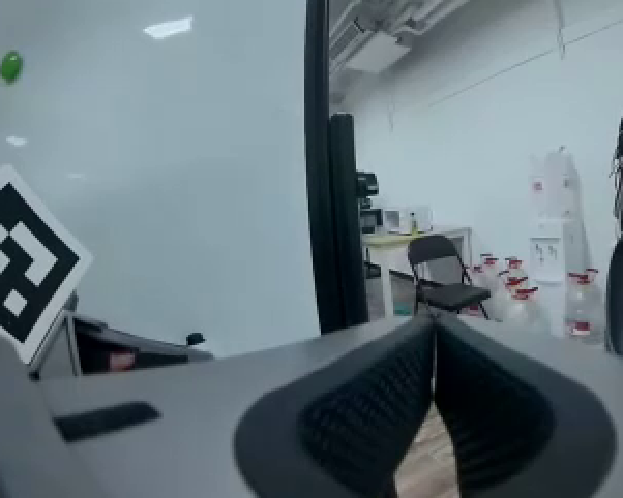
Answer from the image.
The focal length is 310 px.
Q: Estimate the distance between the camera and pixel (220, 197). Give it in cm. Tell me briefly.
A: Roughly 27.5 centimeters.
Q: Give me the range from the camera to pixel (472, 249). Give it in cm. Answer in a sentence.
A: It's roughly 286.3 centimeters from the lens.
Q: How far away from the viewer does pixel (303, 156) sit? Give it in cm. Tell me briefly.
A: 26.6 centimeters.
Q: Range to pixel (466, 422)? Give it in cm. Tell me briefly.
A: Estimated at 9.2 centimeters.
